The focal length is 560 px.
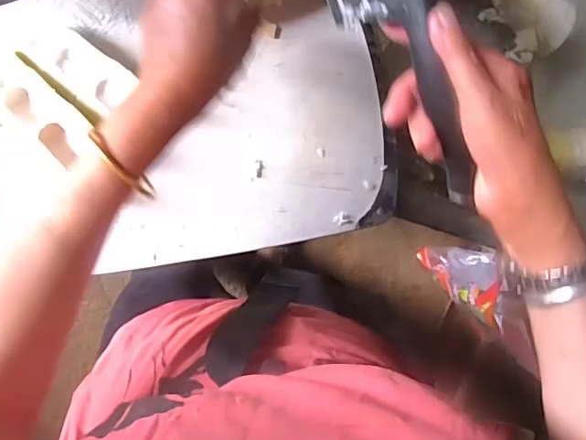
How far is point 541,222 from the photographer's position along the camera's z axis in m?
0.298

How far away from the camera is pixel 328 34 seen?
515 millimetres

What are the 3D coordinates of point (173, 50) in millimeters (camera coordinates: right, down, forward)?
(-68, -104, 324)

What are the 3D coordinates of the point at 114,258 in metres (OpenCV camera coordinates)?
(-0.157, 0.033, 0.477)

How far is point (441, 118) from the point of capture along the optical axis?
322 millimetres

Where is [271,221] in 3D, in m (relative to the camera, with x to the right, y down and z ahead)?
(-0.019, 0.001, 0.509)

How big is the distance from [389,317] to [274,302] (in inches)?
42.86

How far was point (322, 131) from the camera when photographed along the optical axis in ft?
1.698

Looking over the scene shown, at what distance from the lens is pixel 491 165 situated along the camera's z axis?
1.008ft

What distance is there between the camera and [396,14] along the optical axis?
32.1 centimetres

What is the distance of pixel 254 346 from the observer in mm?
346

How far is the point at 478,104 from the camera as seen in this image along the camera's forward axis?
0.976 feet

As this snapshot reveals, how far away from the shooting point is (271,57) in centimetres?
50.7
